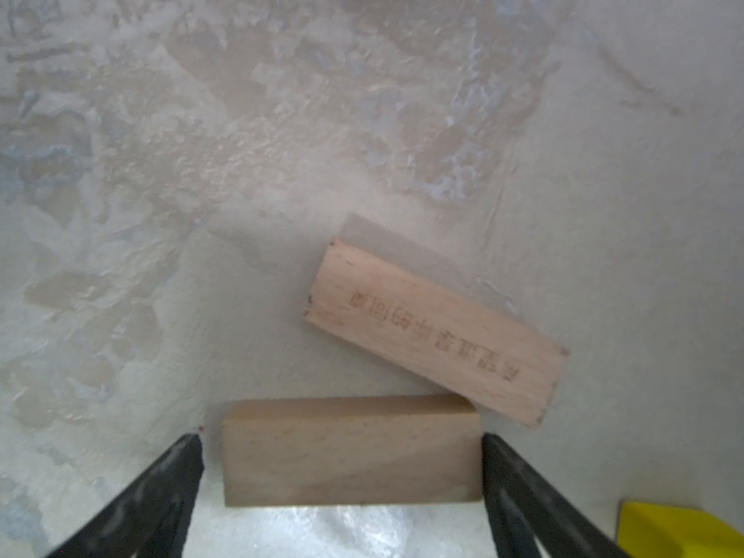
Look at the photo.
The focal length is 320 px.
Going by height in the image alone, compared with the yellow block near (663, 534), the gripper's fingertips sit higher.
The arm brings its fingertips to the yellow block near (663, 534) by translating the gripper 9.4cm right, 1.6cm down and 1.2cm back.
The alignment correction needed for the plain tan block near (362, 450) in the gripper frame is 0.8cm right and 0.3cm up.
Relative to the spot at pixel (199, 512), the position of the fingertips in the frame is higher.
